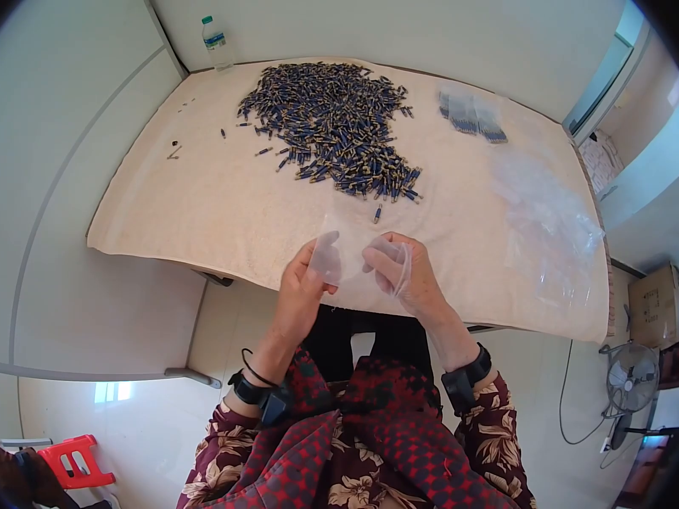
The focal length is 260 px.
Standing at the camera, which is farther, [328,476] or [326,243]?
[326,243]

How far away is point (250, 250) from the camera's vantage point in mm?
420

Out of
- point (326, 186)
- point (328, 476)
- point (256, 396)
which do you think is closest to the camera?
point (328, 476)

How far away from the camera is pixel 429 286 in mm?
298

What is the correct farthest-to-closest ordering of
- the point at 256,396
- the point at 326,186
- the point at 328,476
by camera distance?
the point at 326,186 > the point at 256,396 > the point at 328,476

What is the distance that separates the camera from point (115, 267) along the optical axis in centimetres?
66.2

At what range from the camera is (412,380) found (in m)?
0.496

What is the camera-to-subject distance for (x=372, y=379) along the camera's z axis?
0.466 metres

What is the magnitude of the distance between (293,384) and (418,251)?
379 mm

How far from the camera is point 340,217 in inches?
17.08

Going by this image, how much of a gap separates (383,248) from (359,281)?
3.50 inches

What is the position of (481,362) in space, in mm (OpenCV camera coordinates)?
(194, 145, 294)

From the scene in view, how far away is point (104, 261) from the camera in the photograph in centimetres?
61.8

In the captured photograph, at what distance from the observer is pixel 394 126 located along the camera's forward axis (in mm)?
521

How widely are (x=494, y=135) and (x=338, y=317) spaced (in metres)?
0.619

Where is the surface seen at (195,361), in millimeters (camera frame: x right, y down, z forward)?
(-694, 520, 1046)

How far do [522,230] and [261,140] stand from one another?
0.568 meters

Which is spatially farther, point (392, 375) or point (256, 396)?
point (392, 375)

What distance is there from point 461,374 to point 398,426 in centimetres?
11.3

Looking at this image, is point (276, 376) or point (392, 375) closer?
point (276, 376)

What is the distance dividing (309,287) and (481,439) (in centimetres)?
30.6

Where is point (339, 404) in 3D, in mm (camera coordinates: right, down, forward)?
(3, 261, 401)

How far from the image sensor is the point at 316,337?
2.155 ft
